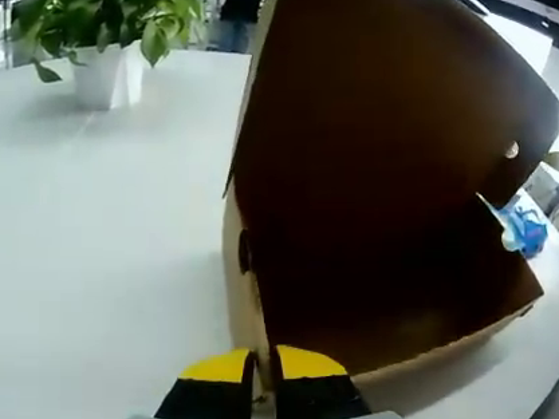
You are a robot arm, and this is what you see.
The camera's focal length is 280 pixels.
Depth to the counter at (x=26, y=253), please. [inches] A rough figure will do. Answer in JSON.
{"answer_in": 7}
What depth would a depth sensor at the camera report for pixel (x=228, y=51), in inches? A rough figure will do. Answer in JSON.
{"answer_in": 97}
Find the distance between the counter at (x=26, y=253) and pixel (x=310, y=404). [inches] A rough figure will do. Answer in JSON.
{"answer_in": 11}
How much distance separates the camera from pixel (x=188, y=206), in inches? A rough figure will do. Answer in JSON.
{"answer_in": 11}
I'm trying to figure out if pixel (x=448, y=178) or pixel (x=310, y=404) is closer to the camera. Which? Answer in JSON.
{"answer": "pixel (x=310, y=404)"}
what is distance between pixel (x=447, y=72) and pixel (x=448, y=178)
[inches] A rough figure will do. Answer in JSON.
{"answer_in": 4}
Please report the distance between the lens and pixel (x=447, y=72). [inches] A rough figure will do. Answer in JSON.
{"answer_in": 6}
